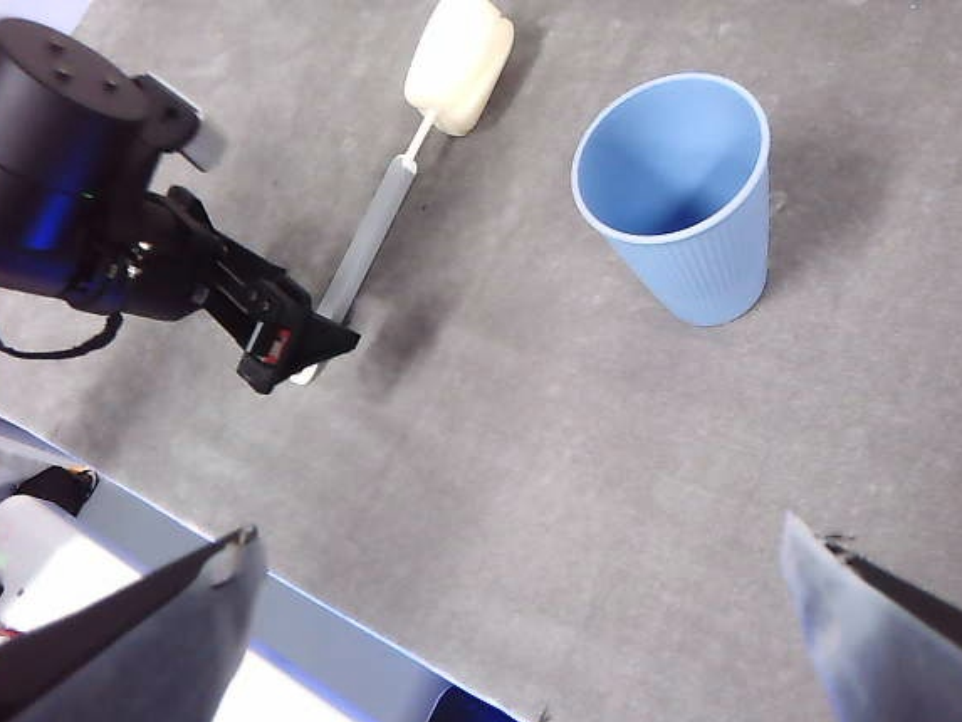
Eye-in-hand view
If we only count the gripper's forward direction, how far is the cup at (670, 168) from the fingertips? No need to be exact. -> About 26 centimetres along the axis.
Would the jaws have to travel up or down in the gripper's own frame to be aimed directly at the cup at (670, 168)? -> You'd move up.
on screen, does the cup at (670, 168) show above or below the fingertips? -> The cup at (670, 168) appears above the fingertips in the camera image.
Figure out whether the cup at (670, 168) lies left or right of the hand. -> Hmm, right.
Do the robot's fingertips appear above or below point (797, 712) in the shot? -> The robot's fingertips appear above point (797, 712) in the shot.
